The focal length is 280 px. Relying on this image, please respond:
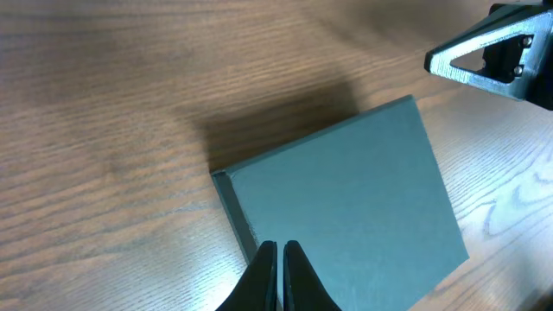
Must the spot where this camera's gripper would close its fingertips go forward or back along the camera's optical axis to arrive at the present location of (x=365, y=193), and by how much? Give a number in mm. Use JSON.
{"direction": "forward", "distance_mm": 149}

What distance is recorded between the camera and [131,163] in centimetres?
25.2

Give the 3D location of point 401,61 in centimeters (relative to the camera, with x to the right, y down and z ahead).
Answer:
(17.1, -13.2, 39.1)

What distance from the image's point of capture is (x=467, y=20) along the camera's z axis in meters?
0.456

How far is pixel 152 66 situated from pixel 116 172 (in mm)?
105

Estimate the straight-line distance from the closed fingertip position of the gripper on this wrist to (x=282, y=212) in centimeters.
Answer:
12.0

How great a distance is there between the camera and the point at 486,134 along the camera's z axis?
44.9 centimetres

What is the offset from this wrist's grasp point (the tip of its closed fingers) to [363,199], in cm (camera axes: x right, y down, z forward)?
(7.4, 0.4, 14.8)

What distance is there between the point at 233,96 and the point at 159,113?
75mm

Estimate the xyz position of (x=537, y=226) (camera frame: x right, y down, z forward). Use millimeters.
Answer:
(447, 122, 479)

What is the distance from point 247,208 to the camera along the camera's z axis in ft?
0.672

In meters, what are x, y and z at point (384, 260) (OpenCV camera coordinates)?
(0.093, 0.092, 0.246)

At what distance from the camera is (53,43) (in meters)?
0.238

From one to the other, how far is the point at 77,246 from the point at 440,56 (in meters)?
0.332

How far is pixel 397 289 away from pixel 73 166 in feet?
0.993

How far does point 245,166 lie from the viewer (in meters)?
0.212

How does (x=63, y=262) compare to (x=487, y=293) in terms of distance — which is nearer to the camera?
(x=63, y=262)

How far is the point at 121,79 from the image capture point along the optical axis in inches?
10.05

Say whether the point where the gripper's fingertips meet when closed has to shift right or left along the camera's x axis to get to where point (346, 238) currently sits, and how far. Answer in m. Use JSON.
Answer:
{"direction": "right", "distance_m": 0.058}

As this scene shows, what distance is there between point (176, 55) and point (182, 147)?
9.1 cm

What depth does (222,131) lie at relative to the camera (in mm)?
286

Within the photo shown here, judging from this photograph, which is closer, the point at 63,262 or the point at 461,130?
the point at 63,262

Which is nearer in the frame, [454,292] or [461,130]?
[454,292]

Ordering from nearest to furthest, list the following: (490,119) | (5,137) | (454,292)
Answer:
(5,137) → (454,292) → (490,119)

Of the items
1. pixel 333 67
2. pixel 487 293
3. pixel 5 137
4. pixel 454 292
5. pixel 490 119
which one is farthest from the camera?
pixel 490 119

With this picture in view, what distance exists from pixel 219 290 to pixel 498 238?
17.25 inches

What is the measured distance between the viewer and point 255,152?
29.8 centimetres
